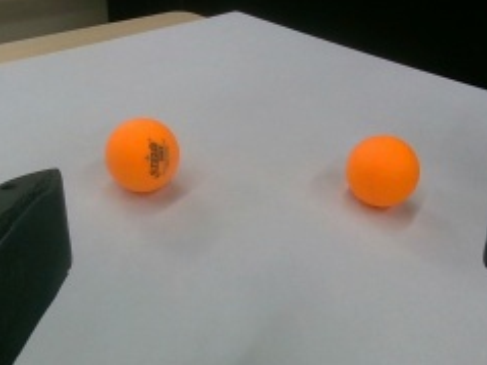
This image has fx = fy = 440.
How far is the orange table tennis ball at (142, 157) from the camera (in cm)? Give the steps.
Physical span ≈ 3.9 cm
Endpoints: (142, 119), (142, 192)
Span in the image = 192 - 119 = 73 px
Distance = focal length * physical span / span in the image = 440 * 3.9 / 73 = 23.5 cm
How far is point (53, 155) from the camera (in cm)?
27.0
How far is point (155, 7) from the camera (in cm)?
135.6
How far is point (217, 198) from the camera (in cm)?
25.1
